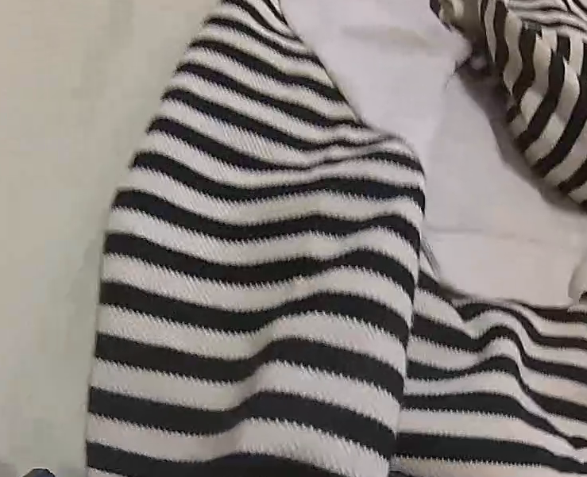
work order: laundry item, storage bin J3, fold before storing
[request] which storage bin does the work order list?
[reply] the work order lists storage bin J3.
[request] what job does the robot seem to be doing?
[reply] probably handling or folding clothes
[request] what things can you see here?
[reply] there's a black-and-white striped garment, some plain white fabric and a pale surface behind them.
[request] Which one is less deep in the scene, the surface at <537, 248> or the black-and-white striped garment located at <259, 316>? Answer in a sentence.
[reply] The black-and-white striped garment located at <259, 316> sits closer.
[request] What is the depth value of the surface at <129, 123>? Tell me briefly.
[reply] 8.3 inches, roughly.
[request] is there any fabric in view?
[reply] yes, there is
